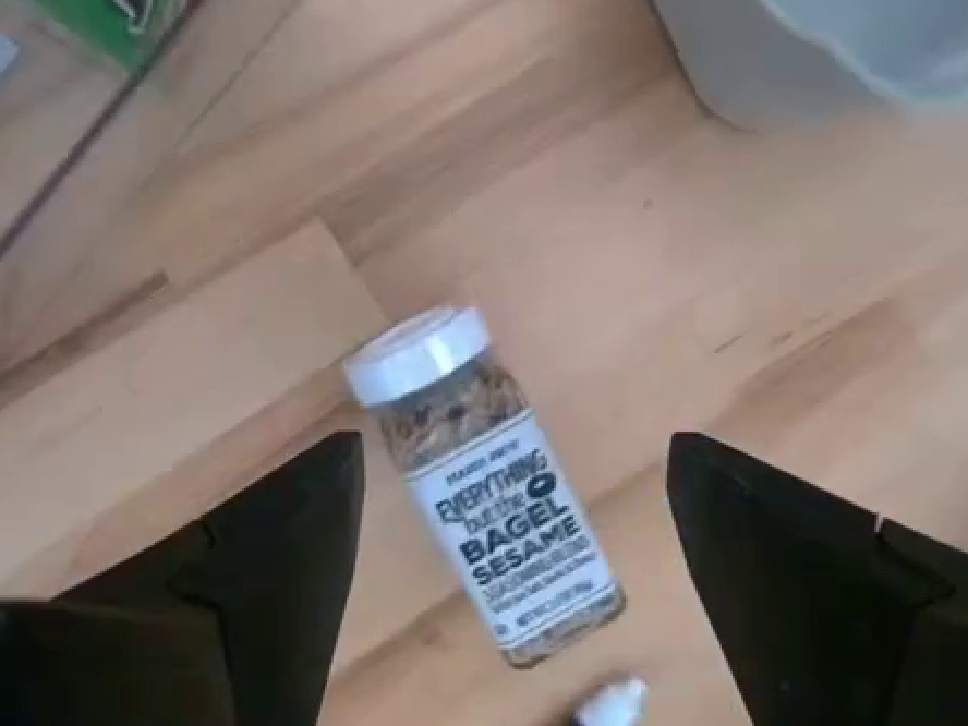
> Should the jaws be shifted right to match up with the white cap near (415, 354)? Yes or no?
No
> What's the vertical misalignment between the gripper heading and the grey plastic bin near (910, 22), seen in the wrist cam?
Around 7.8 cm up, I think.
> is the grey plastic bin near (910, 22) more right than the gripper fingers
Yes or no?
Yes
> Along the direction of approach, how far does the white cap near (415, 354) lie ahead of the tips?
Approximately 8.7 cm.
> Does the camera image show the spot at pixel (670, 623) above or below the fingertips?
In the camera image, the spot at pixel (670, 623) is below the fingertips.
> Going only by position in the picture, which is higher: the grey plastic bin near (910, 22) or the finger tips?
The grey plastic bin near (910, 22) is higher in the picture.
